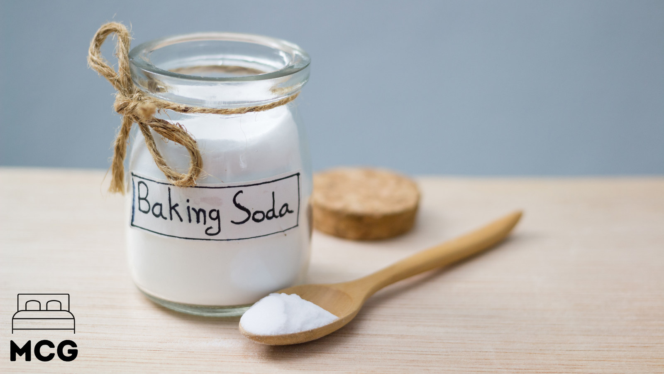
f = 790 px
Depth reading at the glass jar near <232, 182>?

22.3cm.

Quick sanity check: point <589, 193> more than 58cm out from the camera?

No.

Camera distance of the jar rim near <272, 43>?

25.1cm.

